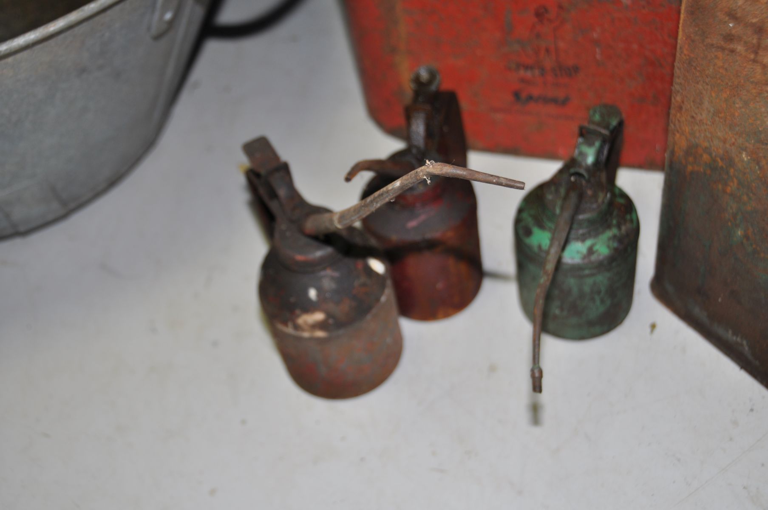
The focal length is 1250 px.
Question: will need to grip the green oil can located at 579,240, how wide is it
Answer: around 7.6 centimeters

Question: Compute the real length of the oil can base located at 346,352.
Answer: around 7.4 centimeters

